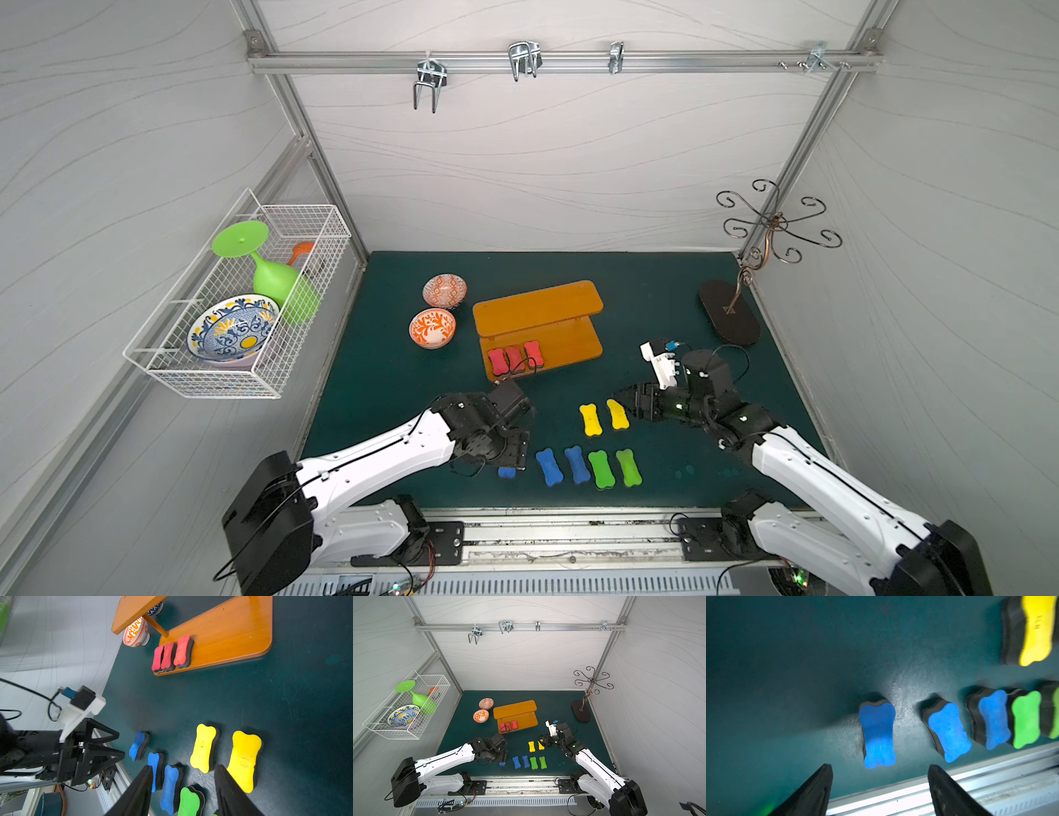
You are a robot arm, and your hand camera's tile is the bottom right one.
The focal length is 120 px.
the blue eraser at (878, 733) observed depth ... 12.9cm
max dimension of the blue eraser at (878, 733) ... 6.9cm
true width of the blue eraser at (878, 733) ... 3.2cm
